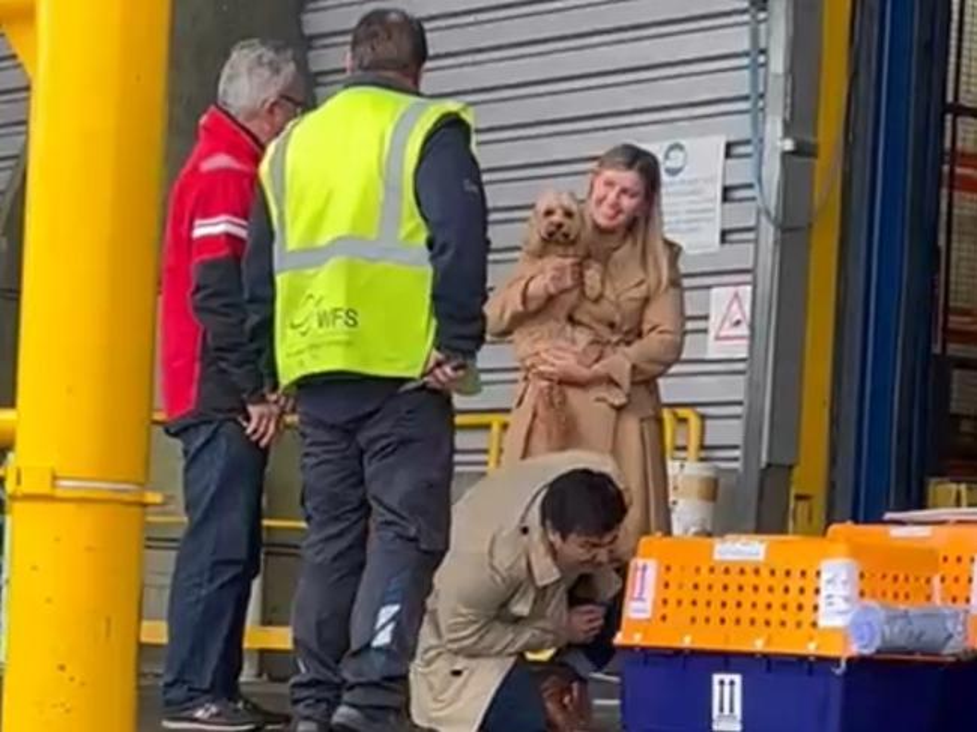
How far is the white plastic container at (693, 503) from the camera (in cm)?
918.0
